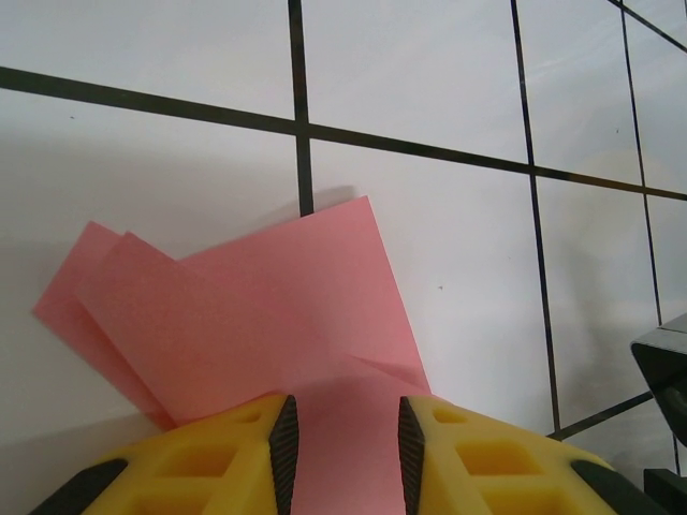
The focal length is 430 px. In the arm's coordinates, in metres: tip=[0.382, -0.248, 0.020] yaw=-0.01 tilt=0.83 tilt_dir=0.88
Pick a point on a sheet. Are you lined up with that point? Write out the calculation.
Sheet: at (247, 323)
Where the gripper would land if it went straight down: (326, 408)
Gap right in the picture: about -0.020 m
Gap up in the picture: about 0.020 m
Picture right, in the arm's axes = (cos(yaw), sin(yaw)) = (cos(-0.01), sin(-0.01)) = (1.000, -0.010)
Picture up, in the arm's axes = (-sin(yaw), cos(yaw)) = (0.010, 1.000)
Move = gap right * picture right + gap up * picture up = -0.020 * (1.000, -0.010) + 0.020 * (0.010, 1.000) = (-0.020, 0.020) m
New position = tip + move = (0.382, -0.248) + (-0.020, 0.020) = (0.362, -0.228) m
Distance to move = sqrt((-0.020)^2 + 0.020^2) = 0.028 m
Lined up (within 0.02 m)? 0.028 >= 0.02, so no
